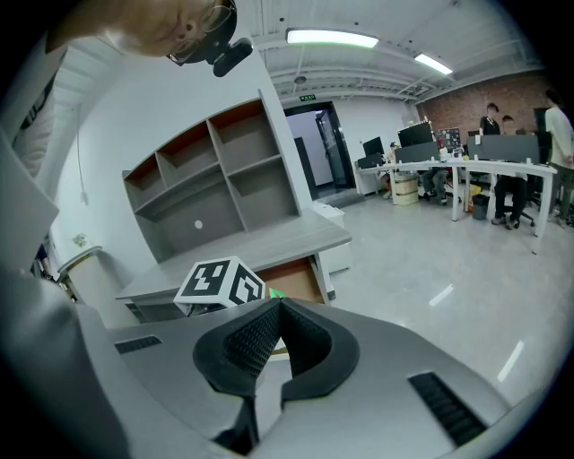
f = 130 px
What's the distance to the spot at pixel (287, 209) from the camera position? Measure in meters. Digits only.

0.70

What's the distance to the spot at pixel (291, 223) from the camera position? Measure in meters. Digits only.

0.54

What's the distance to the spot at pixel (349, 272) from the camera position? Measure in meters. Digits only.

1.14

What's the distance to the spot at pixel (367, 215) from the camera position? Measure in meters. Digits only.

2.14

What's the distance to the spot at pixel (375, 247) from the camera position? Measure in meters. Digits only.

1.31

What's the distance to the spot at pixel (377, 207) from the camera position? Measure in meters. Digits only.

2.32

